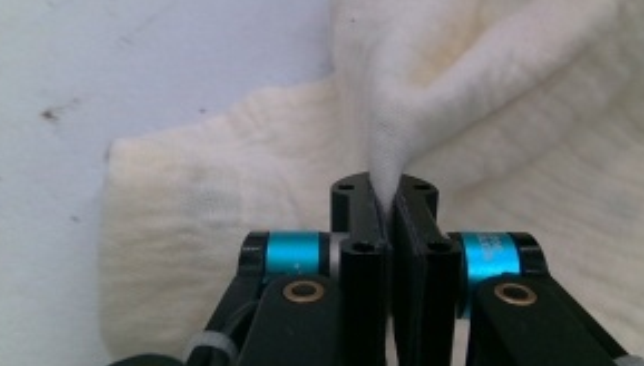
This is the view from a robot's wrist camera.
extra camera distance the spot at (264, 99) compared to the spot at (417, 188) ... 2.8 in
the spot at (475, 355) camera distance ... 2.8 in
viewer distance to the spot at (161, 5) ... 7.9 in
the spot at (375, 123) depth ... 5.3 in
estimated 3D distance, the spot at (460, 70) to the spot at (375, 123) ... 1.4 in
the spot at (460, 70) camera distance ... 5.9 in
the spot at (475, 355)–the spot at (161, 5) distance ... 7.3 in
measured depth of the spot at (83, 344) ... 5.2 in
